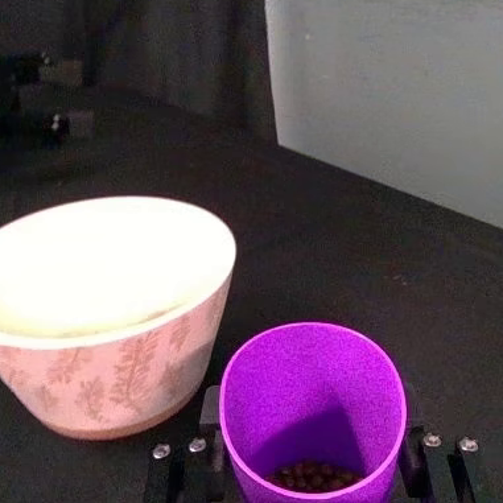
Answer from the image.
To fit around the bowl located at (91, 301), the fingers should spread 12.9 cm.
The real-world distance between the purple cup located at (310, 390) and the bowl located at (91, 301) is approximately 18.5 cm.
